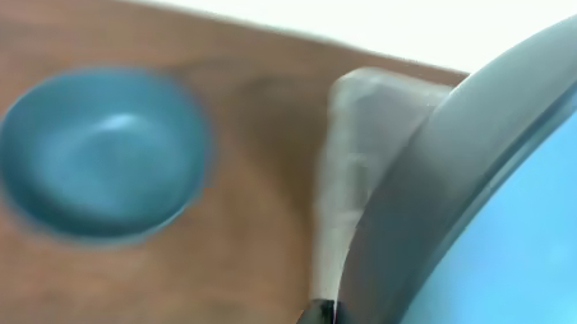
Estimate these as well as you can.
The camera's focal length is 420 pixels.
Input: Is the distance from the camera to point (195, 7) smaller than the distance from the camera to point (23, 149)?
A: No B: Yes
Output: A
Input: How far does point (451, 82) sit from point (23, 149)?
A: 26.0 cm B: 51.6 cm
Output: B
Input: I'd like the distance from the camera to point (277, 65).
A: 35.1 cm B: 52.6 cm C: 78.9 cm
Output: B
